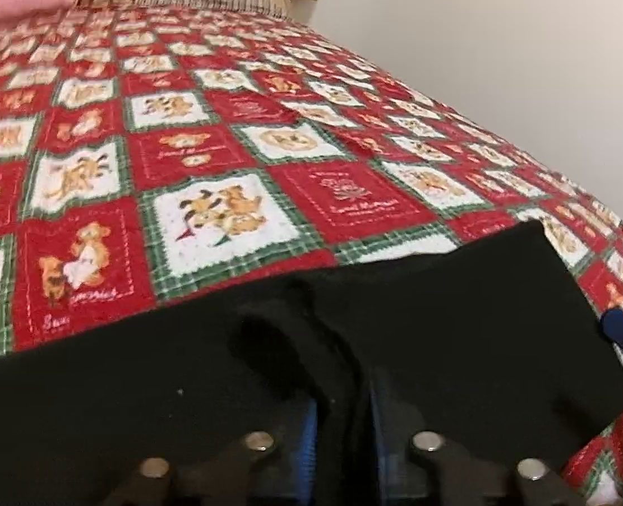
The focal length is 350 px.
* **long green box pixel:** not in frame
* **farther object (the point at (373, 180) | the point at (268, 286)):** the point at (373, 180)
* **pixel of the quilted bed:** (219, 141)
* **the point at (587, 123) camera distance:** 35.2in
